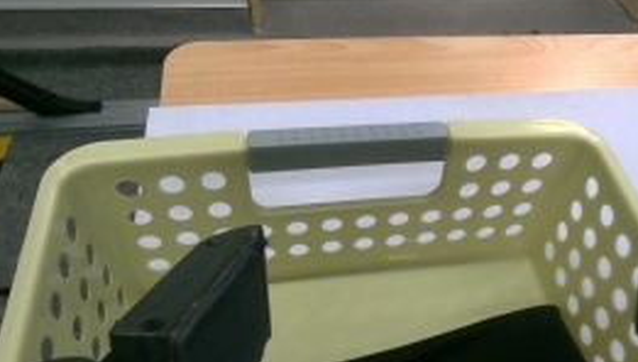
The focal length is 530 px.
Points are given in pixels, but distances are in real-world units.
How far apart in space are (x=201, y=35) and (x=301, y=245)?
1.252 metres

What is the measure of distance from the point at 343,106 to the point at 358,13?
1.249 m

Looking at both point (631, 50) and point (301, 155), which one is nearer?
point (301, 155)

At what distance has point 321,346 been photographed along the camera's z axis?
0.235 m

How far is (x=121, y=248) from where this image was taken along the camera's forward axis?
225 millimetres

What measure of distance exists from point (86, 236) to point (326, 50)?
0.852 feet

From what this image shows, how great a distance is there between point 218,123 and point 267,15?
1230 mm

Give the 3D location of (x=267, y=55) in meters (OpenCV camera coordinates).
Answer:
(-0.036, -0.092, 0.410)

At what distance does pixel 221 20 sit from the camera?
143.4 cm

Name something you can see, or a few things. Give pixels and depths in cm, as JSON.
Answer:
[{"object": "pale yellow perforated basket", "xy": [174, 192], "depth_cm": 21.2}]

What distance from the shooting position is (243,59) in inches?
16.01

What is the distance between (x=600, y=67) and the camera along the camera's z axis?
41.0 centimetres

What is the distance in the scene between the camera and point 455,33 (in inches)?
57.73

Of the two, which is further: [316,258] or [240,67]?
[240,67]

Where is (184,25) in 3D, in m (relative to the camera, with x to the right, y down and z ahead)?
(-0.323, -0.380, 1.411)

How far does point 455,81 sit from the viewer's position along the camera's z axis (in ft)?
1.293

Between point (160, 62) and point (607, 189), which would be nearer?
point (607, 189)

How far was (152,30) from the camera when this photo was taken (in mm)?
1395
